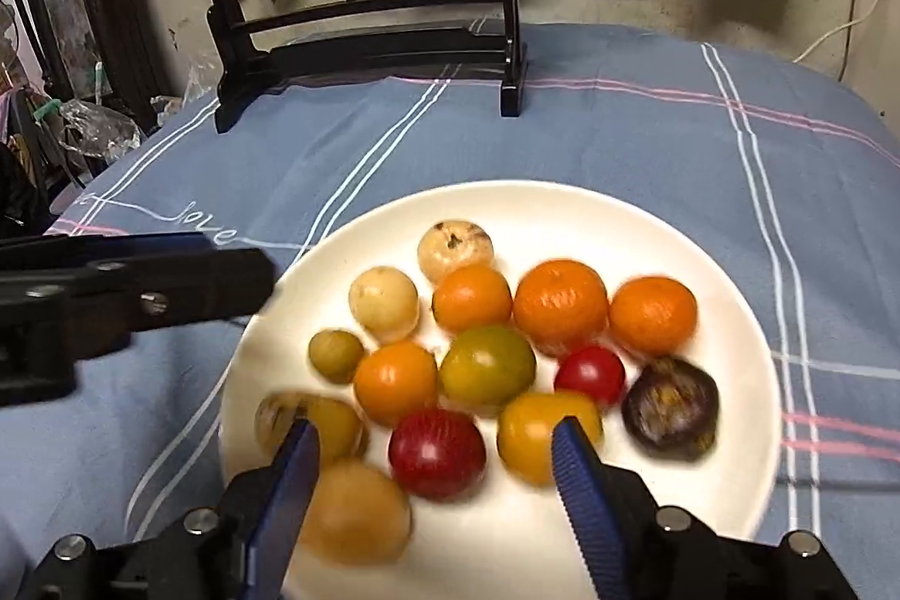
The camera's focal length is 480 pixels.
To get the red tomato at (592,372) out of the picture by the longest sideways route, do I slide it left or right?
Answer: left
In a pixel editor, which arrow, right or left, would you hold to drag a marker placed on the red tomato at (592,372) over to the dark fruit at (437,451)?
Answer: left
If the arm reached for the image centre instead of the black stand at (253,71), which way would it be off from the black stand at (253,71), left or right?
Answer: right
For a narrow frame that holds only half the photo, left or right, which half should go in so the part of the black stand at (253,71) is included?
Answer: left
